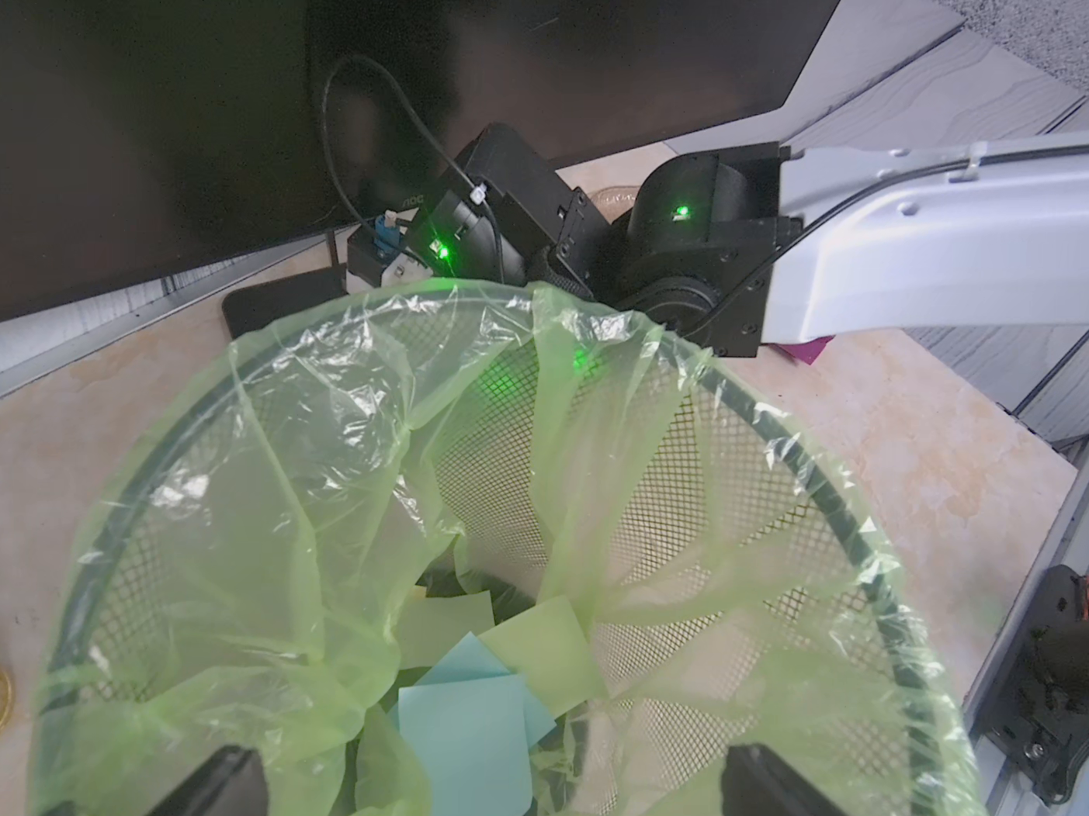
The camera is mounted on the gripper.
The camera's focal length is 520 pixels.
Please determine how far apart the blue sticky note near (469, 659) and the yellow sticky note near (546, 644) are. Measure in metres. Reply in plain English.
From the blue sticky note near (469, 659) to the yellow sticky note near (546, 644) it is 0.044 m.
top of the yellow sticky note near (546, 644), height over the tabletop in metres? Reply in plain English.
Measured up from the tabletop, the highest point of the yellow sticky note near (546, 644) is at 0.112 m.
